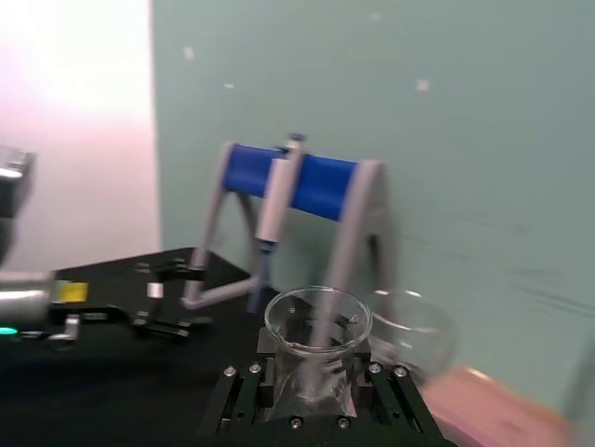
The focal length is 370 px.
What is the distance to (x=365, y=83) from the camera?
482 mm

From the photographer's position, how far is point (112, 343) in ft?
1.63

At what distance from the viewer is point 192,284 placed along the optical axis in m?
0.59

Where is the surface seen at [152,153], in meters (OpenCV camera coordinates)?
(-0.408, -0.201, 1.040)

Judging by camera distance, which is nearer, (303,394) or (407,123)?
(303,394)

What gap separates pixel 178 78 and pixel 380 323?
0.78 metres

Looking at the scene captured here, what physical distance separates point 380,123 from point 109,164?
2.623ft

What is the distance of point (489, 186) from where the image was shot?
1.255 ft

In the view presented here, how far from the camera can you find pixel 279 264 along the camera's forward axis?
67.9 centimetres

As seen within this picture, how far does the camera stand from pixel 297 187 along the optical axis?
1.495 ft

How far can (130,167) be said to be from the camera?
3.338 ft

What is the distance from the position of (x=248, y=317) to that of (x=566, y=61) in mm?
507

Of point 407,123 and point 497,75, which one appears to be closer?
point 497,75

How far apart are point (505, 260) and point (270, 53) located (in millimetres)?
482

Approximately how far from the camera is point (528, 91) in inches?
13.51

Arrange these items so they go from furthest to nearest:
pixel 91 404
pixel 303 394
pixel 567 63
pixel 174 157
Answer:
1. pixel 174 157
2. pixel 91 404
3. pixel 567 63
4. pixel 303 394

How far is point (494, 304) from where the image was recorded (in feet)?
1.30

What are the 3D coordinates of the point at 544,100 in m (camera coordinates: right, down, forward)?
(0.230, -0.114, 0.334)

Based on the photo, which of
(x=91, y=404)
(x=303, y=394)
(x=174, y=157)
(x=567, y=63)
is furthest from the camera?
(x=174, y=157)

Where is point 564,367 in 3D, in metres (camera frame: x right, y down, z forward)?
(0.262, 0.140, 0.353)

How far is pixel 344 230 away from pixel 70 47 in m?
0.88

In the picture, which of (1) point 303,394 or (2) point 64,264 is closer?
(1) point 303,394
